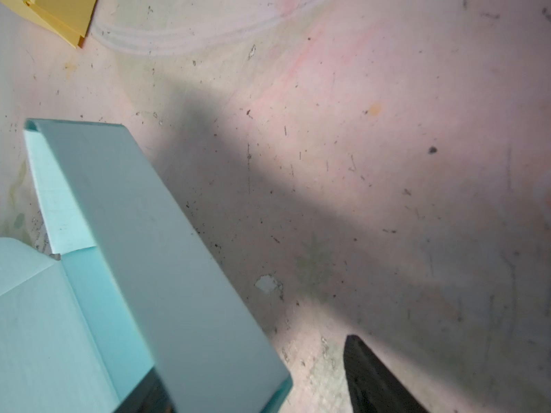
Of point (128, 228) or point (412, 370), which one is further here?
point (412, 370)

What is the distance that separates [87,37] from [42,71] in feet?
0.281

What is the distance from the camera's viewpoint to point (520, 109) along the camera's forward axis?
103mm

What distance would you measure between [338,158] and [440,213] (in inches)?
2.07

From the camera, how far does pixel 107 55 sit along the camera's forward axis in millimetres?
211

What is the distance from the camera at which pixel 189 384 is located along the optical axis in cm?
6.5

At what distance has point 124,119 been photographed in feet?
0.647

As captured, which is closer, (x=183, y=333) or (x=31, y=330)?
(x=183, y=333)

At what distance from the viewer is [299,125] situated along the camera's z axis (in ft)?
0.452

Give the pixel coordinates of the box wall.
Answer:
(160, 232)

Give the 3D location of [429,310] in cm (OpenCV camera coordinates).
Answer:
(7.0, 4.5, 10.9)

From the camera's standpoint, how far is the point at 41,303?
151mm

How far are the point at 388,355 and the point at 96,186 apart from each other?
149 millimetres

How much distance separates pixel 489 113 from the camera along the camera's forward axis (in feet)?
0.350

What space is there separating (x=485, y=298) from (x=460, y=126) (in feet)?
0.232

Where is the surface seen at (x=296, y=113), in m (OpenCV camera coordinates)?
(0.012, -0.051, 0.139)

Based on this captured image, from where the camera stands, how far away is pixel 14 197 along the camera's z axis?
266 millimetres

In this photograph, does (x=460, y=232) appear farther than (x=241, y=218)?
No
